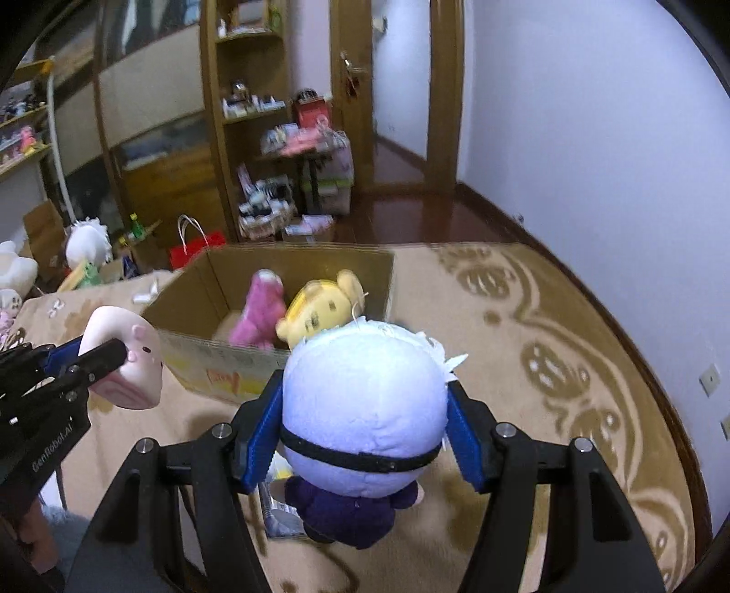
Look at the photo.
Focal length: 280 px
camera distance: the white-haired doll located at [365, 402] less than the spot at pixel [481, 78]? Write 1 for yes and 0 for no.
1
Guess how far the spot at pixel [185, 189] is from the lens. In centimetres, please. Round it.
about 120 cm
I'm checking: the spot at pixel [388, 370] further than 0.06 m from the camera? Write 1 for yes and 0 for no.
1
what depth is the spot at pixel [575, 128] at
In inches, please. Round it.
about 32 in
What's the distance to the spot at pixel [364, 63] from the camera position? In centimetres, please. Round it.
about 133 cm
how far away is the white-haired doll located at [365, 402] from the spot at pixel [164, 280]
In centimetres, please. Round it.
about 56 cm
